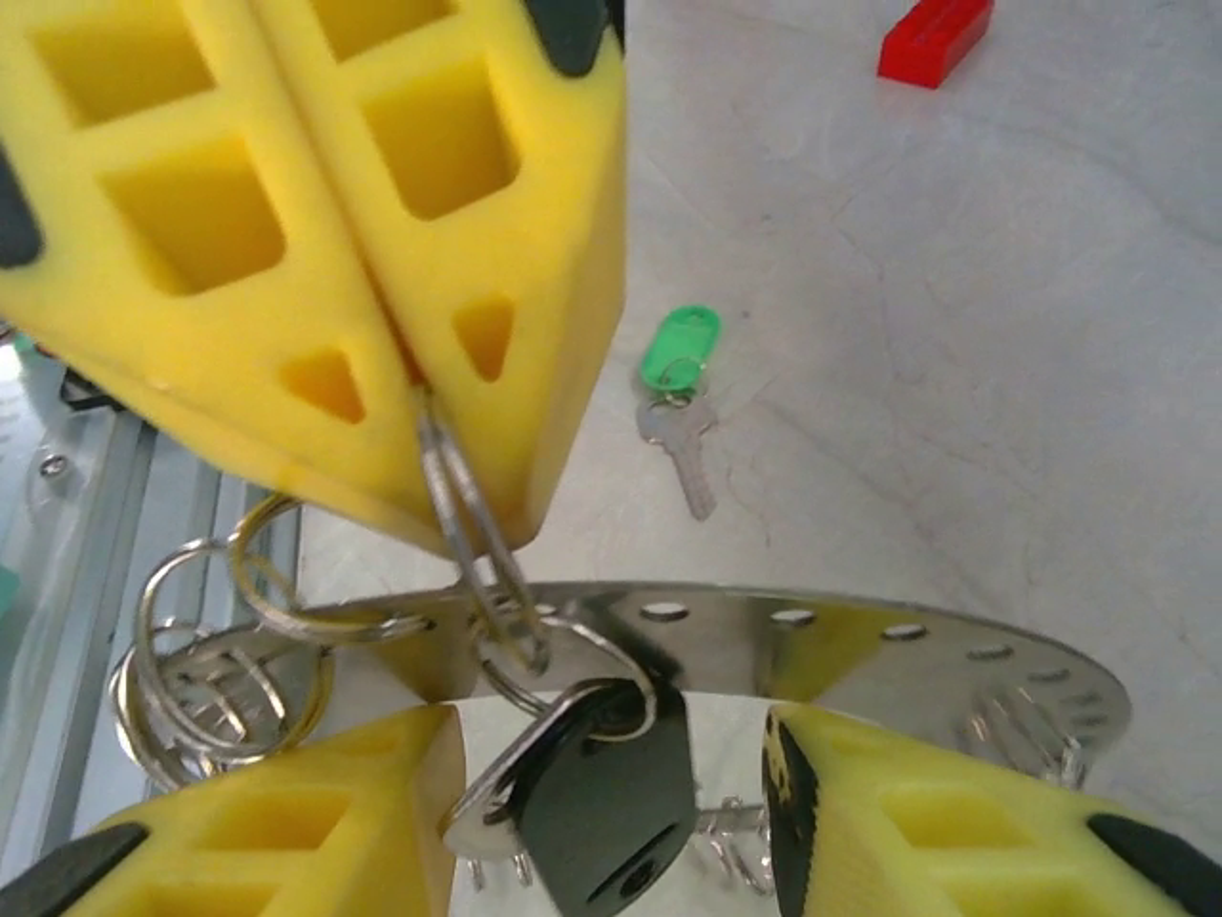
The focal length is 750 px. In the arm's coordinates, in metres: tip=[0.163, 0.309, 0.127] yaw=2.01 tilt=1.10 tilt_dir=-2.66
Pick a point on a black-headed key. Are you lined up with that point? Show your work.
Black-headed key: at (610, 789)
Going straight down, the gripper lands at: (614, 744)
Offset right in the image ~ -0.002 m
Offset up in the image ~ -0.004 m
Image right, in the arm's axes = (cos(yaw), sin(yaw)) = (cos(2.01), sin(2.01)) = (-0.425, 0.905)
Image up, in the arm's axes = (-sin(yaw), cos(yaw)) = (-0.905, -0.425)
Move = offset right * image right + offset up * image up = -0.002 * (-0.425, 0.905) + (-0.004) * (-0.905, -0.425) = (0.004, 0.000) m
New position = tip + move = (0.163, 0.309) + (0.004, 0.000) = (0.167, 0.309) m
Length of the move = sqrt(0.004**2 + 0.000**2) = 0.004 m
Lined up (within 0.02 m)? 0.004 < 0.02, so yes
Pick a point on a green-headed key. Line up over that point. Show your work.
Green-headed key: at (678, 373)
Going straight down, the gripper lands at: (614, 744)
Offset right in the image ~ 0.017 m
Offset up in the image ~ 0.160 m
Image right, in the arm's axes = (cos(yaw), sin(yaw)) = (cos(2.01), sin(2.01)) = (-0.425, 0.905)
Image up, in the arm's axes = (-sin(yaw), cos(yaw)) = (-0.905, -0.425)
Move = offset right * image right + offset up * image up = 0.017 * (-0.425, 0.905) + 0.160 * (-0.905, -0.425) = (-0.152, -0.053) m
New position = tip + move = (0.163, 0.309) + (-0.152, -0.053) = (0.011, 0.256) m
Length of the move = sqrt((-0.152)**2 + (-0.053)**2) = 0.161 m
Lined up before the move (within 0.02 m)? 0.161 >= 0.02, so no
